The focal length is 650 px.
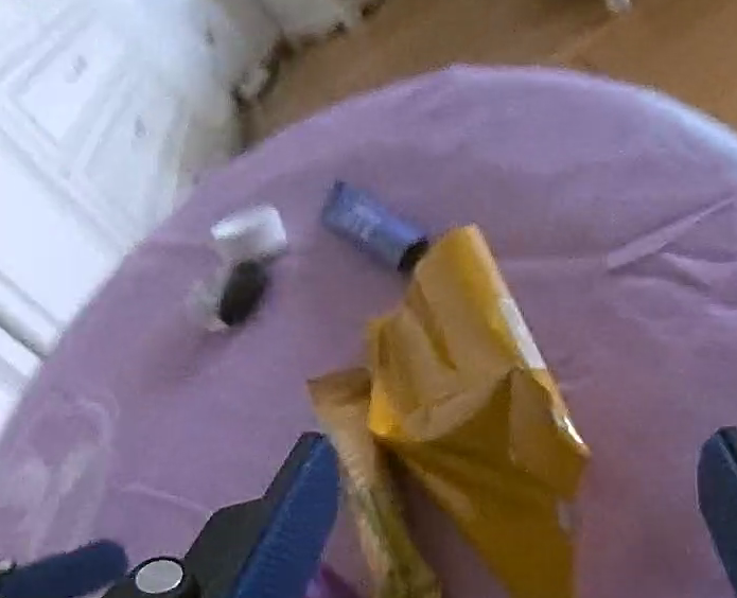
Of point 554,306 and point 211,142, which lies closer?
point 554,306

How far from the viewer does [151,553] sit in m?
0.259

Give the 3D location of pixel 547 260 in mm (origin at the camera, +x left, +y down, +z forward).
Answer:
(-59, -13, 211)

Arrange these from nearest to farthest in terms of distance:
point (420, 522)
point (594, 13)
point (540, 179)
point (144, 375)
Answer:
1. point (420, 522)
2. point (540, 179)
3. point (144, 375)
4. point (594, 13)

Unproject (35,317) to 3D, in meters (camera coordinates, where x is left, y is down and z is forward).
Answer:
(0.481, 0.028, 0.854)

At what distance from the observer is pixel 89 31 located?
1.571 metres

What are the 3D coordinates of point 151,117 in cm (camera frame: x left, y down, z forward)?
(60.2, -47.6, 166.4)

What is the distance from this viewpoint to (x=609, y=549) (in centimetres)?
14.2

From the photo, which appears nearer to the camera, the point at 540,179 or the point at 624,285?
the point at 624,285

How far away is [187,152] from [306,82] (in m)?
0.726

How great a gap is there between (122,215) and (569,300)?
1.221 metres

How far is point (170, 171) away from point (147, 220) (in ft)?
0.979

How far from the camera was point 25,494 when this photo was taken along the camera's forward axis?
36.9cm

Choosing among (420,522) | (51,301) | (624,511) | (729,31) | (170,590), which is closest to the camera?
(170,590)

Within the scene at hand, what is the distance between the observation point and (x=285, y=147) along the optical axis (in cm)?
40.1

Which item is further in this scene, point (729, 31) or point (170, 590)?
point (729, 31)

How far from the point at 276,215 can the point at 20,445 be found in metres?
0.261

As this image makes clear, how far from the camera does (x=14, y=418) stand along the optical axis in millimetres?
447

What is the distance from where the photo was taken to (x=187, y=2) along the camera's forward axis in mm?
2431

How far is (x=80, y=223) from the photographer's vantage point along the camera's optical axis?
109.8 centimetres

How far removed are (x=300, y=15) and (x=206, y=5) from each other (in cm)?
40.4

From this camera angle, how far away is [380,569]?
0.172m

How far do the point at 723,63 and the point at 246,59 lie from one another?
204.8cm
